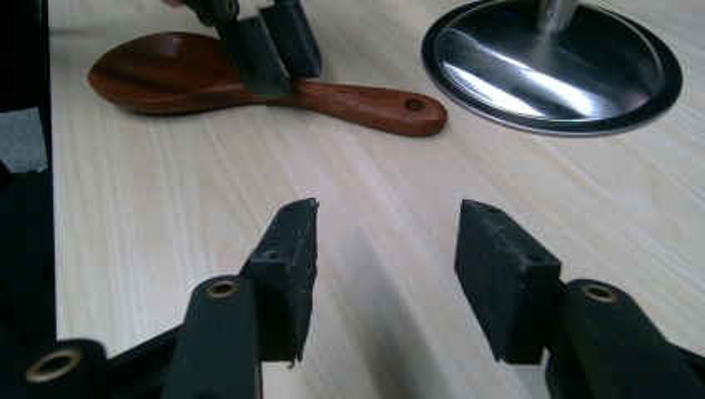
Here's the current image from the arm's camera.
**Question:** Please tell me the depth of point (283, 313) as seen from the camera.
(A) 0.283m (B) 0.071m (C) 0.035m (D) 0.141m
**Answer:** B

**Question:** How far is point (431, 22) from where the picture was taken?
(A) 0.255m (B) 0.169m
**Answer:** A

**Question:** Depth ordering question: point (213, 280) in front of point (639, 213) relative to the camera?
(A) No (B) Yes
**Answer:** B

